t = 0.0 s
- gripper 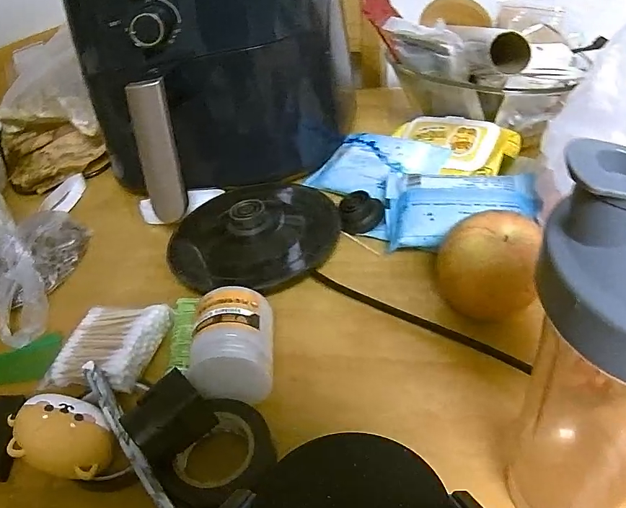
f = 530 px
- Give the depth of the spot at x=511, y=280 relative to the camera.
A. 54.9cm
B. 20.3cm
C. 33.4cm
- C.
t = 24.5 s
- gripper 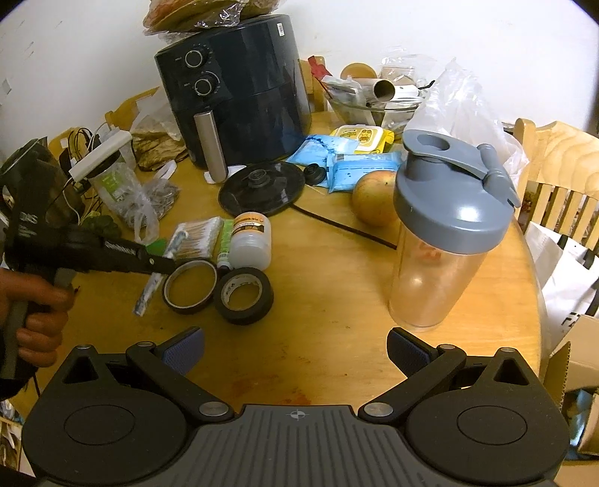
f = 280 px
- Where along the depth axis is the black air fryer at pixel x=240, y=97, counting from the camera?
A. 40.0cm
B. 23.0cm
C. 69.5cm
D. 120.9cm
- A.
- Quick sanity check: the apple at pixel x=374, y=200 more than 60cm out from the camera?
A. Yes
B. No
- B.
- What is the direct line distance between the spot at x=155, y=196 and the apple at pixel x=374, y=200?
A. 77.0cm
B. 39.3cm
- B.
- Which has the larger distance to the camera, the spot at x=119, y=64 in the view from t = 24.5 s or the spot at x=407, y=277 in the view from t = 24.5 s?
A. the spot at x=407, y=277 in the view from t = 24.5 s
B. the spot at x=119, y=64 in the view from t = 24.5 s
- B.
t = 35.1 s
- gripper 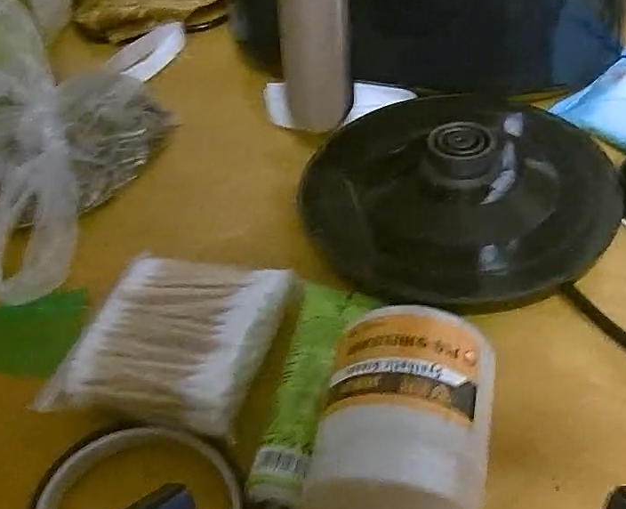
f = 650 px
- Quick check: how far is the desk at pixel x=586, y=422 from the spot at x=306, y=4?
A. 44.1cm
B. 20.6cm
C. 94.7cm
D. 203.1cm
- B.
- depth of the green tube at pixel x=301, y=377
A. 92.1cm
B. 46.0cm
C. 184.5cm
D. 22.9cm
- D.
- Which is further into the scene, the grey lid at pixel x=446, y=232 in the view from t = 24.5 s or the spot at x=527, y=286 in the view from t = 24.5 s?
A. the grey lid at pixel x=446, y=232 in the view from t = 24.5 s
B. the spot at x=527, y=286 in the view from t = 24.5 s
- B.
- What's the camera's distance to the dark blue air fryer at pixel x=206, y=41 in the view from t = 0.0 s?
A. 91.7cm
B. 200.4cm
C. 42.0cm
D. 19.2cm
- C.
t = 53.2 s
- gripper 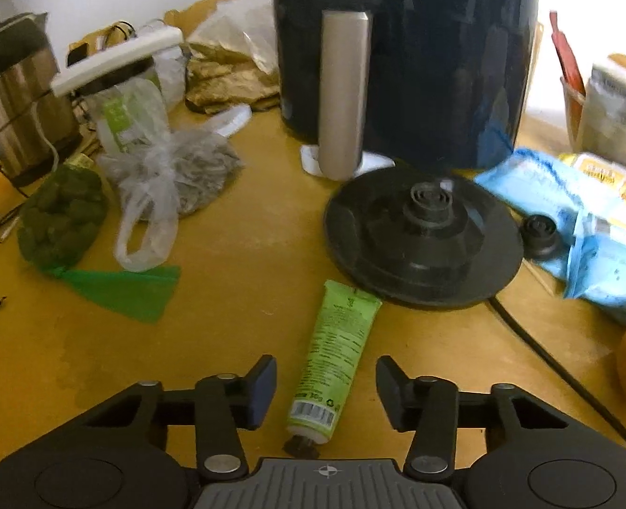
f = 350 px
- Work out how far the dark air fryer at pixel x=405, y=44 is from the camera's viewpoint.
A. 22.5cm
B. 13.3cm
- A.
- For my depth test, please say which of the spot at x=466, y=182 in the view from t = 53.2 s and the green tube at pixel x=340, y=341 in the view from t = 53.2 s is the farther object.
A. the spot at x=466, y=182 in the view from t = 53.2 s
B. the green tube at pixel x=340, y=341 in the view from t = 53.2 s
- A.
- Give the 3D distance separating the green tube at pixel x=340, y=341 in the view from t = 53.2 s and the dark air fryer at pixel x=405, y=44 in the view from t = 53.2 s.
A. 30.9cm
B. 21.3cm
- B.
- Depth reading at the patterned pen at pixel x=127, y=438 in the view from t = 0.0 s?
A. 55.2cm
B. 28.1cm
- B.
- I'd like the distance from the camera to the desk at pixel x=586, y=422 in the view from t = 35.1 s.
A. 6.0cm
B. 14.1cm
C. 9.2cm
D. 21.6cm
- D.
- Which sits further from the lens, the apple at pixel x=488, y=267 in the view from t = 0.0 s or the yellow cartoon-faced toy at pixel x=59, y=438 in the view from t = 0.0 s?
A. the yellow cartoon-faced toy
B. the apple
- B.
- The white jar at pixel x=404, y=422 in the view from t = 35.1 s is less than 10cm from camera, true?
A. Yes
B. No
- B.
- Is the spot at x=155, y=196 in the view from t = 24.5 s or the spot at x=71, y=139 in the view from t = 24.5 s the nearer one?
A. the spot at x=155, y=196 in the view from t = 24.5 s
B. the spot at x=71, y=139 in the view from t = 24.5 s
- A.
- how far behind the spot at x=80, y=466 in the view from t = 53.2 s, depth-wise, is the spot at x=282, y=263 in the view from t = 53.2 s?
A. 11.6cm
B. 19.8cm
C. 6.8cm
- B.
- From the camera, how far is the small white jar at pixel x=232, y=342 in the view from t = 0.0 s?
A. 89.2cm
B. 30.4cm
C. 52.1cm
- B.
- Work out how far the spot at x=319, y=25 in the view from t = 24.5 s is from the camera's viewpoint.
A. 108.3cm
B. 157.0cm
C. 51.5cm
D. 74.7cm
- C.
